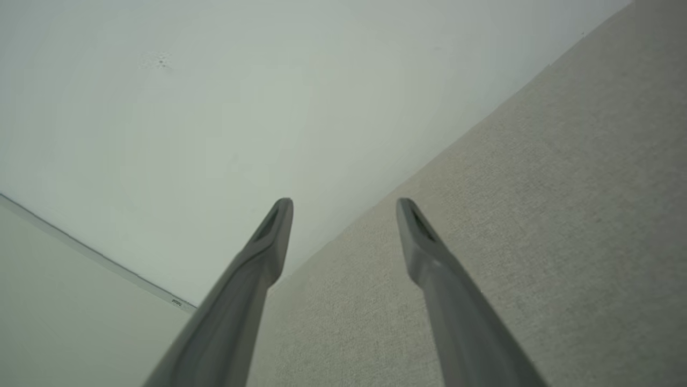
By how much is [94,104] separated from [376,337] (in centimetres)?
85.1

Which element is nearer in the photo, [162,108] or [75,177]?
[162,108]

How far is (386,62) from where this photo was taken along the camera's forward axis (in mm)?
525

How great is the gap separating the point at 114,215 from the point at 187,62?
61.4 cm

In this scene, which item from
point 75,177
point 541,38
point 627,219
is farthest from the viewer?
point 75,177

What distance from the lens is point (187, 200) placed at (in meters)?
0.770

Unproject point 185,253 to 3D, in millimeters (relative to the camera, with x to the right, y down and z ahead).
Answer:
(-544, 215, 892)

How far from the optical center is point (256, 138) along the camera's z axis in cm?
64.2

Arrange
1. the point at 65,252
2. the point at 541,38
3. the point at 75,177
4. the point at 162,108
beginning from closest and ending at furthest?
1. the point at 541,38
2. the point at 162,108
3. the point at 75,177
4. the point at 65,252

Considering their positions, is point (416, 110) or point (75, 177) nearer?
point (416, 110)

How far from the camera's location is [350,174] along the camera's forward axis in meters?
0.662

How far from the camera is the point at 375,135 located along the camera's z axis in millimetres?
602

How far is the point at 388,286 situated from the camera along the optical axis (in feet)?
1.015

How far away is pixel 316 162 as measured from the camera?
0.656 metres

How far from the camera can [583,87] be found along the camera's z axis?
10.87 inches

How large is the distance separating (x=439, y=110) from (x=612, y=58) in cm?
30.3

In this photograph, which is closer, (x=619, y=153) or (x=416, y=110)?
(x=619, y=153)

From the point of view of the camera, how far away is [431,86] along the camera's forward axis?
0.538 meters

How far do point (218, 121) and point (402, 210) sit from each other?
25.49 inches

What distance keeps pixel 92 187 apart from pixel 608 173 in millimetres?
1161

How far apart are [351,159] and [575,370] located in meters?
0.539

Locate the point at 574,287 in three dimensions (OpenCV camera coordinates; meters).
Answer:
(0.156, 0.065, 0.171)

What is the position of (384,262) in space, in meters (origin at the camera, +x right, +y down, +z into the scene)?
(0.054, 0.094, 0.348)
